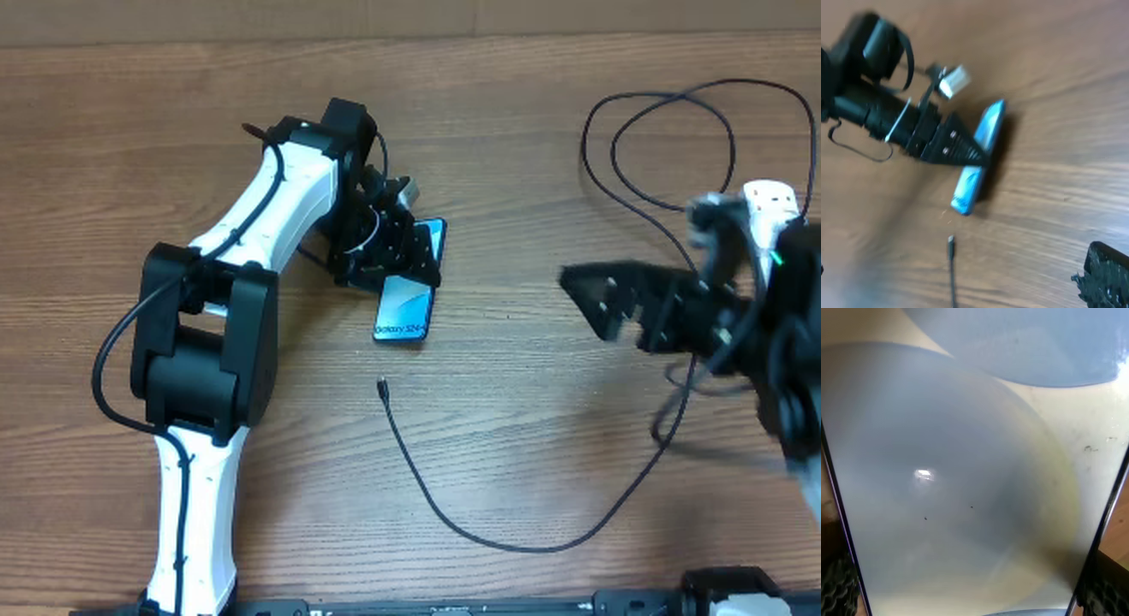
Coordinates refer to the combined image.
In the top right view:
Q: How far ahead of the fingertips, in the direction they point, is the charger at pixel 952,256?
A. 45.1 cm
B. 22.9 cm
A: B
